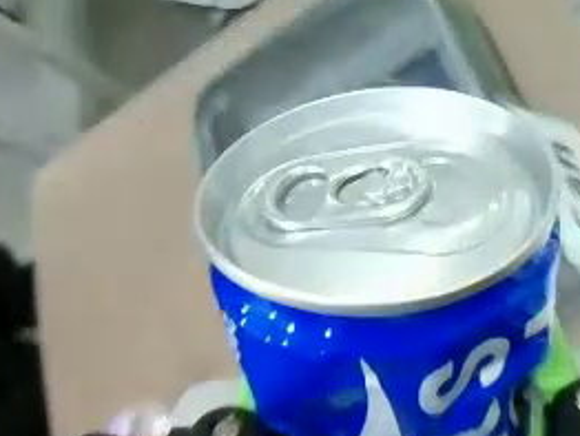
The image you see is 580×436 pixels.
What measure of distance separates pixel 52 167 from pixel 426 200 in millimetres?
829

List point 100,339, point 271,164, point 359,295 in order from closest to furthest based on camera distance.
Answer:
point 359,295
point 271,164
point 100,339

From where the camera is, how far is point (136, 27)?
240.8 cm

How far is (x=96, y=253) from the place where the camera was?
787 mm

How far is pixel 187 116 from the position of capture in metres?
0.77

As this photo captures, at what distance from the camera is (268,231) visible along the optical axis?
0.368 feet

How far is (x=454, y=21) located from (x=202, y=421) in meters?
0.46

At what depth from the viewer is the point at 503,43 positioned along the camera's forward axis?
0.58m

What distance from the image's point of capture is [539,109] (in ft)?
1.79

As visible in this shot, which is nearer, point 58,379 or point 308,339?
point 308,339

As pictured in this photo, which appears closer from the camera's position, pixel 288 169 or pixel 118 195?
pixel 288 169

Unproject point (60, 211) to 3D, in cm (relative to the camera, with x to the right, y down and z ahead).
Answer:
(-24.7, -0.3, 84.5)

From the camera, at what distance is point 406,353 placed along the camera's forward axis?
4.05 inches

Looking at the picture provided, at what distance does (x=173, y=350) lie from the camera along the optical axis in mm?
685

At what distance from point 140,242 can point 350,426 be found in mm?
657

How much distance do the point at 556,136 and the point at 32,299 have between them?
2.033ft

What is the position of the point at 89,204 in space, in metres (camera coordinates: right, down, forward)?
(-0.208, -0.011, 0.816)
